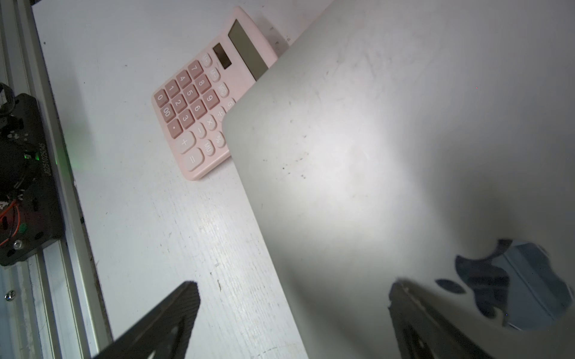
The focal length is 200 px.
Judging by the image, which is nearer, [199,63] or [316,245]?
[316,245]

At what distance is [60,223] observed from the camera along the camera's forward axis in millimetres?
230

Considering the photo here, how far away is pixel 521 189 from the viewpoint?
0.075 metres

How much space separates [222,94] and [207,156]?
0.063 meters

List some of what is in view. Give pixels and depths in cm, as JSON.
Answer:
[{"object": "apple logo", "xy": [513, 279], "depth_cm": 7.7}]

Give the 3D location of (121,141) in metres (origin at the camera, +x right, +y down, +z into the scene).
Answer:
(-0.206, -0.042, 0.248)

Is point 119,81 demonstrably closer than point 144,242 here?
No

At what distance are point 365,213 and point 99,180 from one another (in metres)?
0.300

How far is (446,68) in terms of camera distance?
0.086m

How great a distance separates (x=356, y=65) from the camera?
106 mm

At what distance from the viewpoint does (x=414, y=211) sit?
0.093m

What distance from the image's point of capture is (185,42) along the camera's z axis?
0.878ft

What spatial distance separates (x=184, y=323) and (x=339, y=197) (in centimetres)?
9.1

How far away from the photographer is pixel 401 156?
95 mm

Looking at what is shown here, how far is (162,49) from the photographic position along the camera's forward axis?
0.270 metres

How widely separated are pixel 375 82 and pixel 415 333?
10.3cm

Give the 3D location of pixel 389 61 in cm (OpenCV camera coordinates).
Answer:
(4.9, -5.3, 9.8)

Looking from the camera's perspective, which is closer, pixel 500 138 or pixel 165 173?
pixel 500 138
